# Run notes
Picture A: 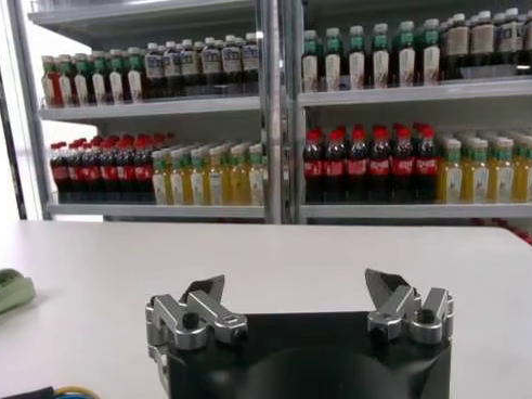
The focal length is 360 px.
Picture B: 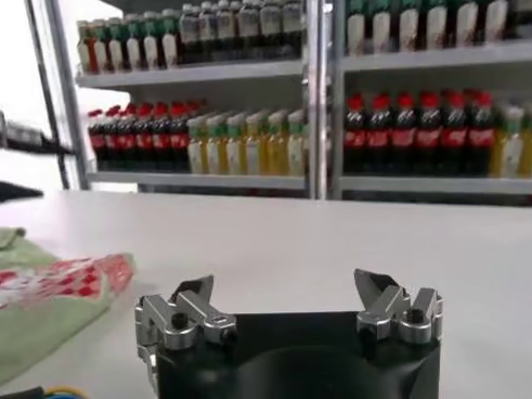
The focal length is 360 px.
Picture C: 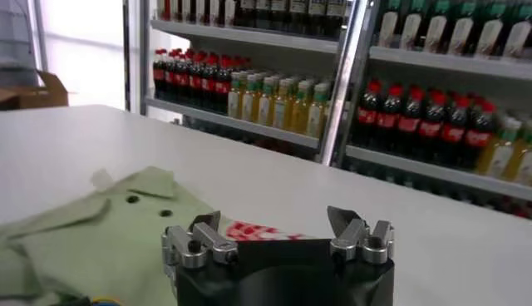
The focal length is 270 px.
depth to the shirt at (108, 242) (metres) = 0.29
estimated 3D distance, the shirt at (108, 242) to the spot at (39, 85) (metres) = 2.97
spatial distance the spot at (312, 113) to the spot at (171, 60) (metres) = 0.70
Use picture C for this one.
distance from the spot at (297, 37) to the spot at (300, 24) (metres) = 0.07
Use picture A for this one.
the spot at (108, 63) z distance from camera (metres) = 1.29
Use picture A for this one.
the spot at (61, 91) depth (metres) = 1.35
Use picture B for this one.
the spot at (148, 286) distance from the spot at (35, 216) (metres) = 0.41
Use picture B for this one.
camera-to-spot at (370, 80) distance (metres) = 1.27
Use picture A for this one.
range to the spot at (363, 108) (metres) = 1.32
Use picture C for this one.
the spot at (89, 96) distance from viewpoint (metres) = 2.38
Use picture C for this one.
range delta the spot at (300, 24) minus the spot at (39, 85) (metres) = -1.41
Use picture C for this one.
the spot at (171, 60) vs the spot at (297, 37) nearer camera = spot at (297, 37)
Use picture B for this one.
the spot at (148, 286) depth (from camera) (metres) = 0.41
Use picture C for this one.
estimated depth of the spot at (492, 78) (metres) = 1.06
